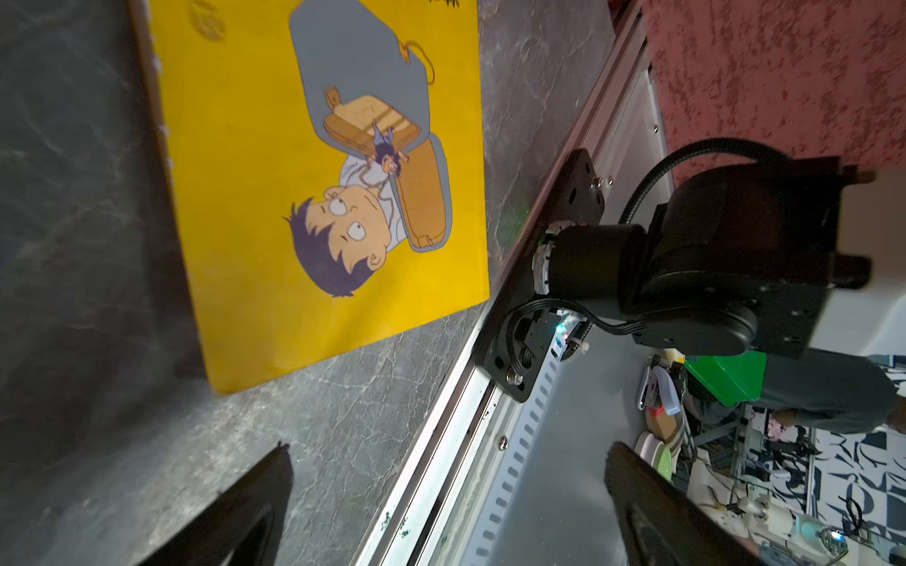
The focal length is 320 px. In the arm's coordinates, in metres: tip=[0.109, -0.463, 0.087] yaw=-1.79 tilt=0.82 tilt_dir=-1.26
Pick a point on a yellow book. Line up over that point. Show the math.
Yellow book: at (235, 196)
Spot straight below the gripper: (336, 386)
Error right in the image ≈ -0.039 m
Error up in the image ≈ 0.075 m
Image right, in the arm's axes = (cos(yaw), sin(yaw)) = (cos(-1.79), sin(-1.79)) = (-0.217, -0.976)
Image up, in the arm's axes = (-sin(yaw), cos(yaw)) = (0.976, -0.217)
Move = error right × image right + error up × image up = -0.039 × (-0.217, -0.976) + 0.075 × (0.976, -0.217) = (0.082, 0.022) m
New position = tip + move = (0.109, -0.463) + (0.082, 0.022) = (0.191, -0.441) m
Length of the move = √(0.082² + 0.022²) = 0.085 m
Lined up before the move (within 0.02 m)? 0.085 ≥ 0.02, so no
